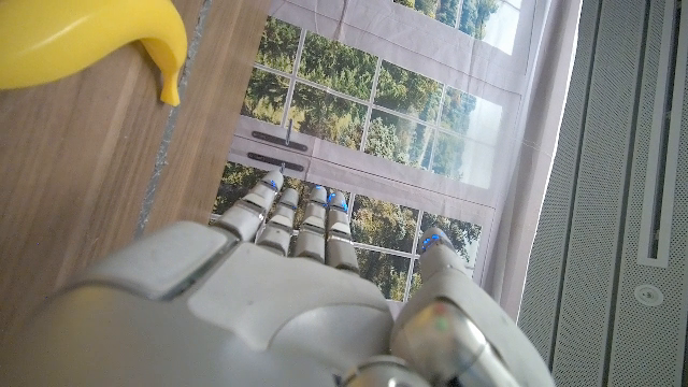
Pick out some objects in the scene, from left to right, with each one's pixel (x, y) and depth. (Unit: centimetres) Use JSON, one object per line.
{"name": "printed window curtain", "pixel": [446, 114], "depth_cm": 66.9}
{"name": "grey perforated metal panel", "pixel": [538, 313], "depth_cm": 125.5}
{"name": "grey perforated metal panel", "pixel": [586, 301], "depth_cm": 109.5}

